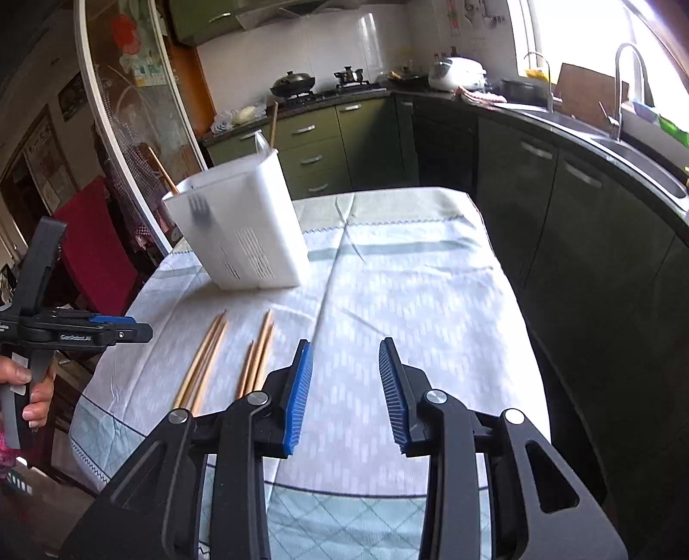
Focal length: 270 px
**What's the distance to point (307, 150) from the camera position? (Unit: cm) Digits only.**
155.7

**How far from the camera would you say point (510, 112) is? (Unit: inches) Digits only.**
24.1

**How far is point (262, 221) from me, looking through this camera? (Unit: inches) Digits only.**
9.9

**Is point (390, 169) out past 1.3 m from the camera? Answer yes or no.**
Yes

